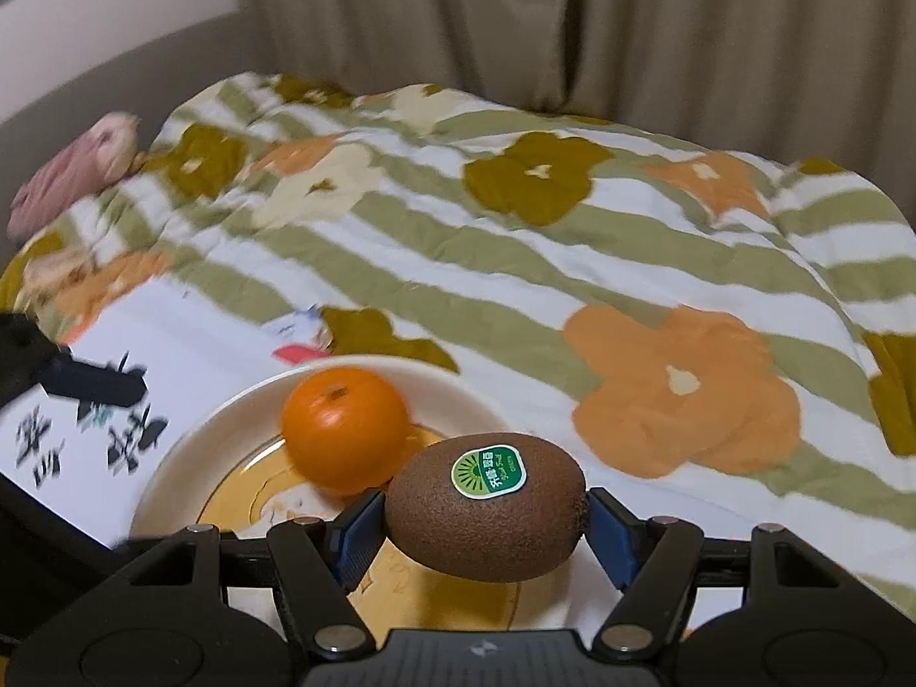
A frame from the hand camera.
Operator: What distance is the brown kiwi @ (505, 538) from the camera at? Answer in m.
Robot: 0.115
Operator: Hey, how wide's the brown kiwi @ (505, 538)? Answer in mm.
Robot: 53
